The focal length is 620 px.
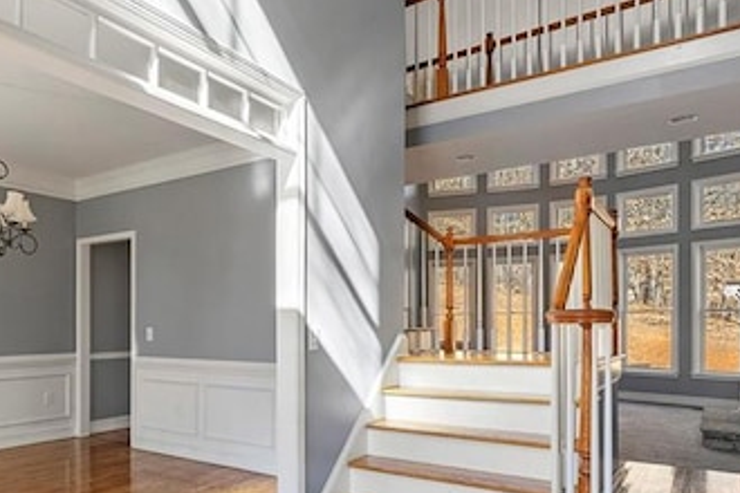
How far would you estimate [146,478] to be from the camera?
15.1 feet

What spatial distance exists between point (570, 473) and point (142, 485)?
10.1 ft

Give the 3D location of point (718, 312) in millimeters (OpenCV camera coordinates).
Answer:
(4794, 1044, 10117)

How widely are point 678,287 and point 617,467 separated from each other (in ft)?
18.1

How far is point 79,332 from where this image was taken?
20.9 ft

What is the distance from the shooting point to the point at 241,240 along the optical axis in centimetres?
542

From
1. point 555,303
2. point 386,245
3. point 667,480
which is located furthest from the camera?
point 667,480

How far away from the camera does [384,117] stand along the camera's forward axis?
456 centimetres

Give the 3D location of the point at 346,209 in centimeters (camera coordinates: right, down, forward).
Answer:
(-18, -22, 397)

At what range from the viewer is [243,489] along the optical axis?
444cm

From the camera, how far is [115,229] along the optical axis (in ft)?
20.4

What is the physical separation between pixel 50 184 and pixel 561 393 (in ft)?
17.8

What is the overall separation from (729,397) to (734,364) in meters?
0.48

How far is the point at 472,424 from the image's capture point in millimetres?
3993

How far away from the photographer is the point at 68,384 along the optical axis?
6187mm

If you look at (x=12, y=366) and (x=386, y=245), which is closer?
(x=386, y=245)

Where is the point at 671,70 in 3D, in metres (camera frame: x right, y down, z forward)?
(1.84, -1.07, 4.69)

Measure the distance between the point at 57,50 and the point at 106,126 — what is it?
3046mm

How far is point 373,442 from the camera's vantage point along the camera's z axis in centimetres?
395

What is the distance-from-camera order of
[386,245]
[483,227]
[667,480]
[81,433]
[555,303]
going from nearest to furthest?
[555,303] < [386,245] < [667,480] < [81,433] < [483,227]

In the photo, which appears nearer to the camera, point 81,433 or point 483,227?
point 81,433

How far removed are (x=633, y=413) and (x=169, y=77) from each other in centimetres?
840
